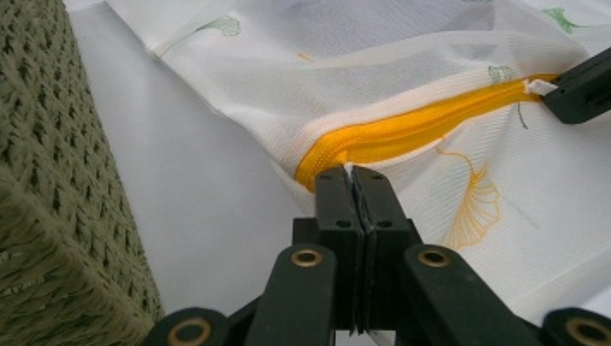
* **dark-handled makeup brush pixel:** Not in view
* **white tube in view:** No
